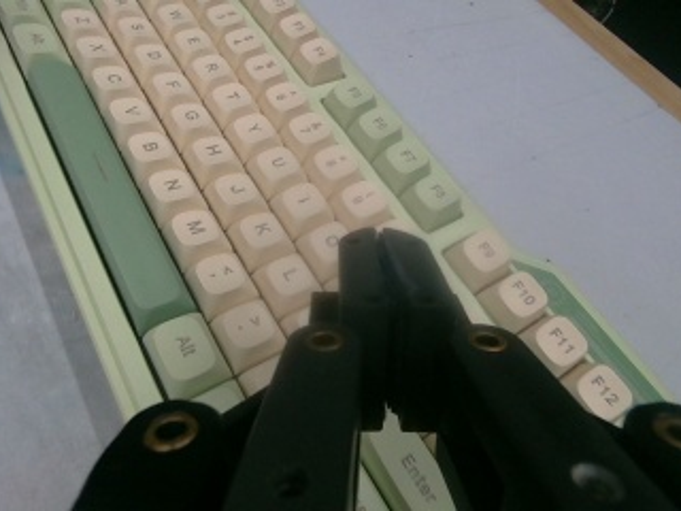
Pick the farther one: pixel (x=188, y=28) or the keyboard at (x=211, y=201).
pixel (x=188, y=28)

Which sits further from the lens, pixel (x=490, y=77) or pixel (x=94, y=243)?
pixel (x=490, y=77)

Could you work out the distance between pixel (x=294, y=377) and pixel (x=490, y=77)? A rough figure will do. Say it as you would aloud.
two hundred eighty-seven millimetres

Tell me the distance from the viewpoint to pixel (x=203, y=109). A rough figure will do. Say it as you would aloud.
one hundred seventy-seven millimetres

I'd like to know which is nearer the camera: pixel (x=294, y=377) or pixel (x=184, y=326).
pixel (x=294, y=377)

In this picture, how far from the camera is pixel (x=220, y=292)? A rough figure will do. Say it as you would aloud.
one hundred thirty-seven millimetres

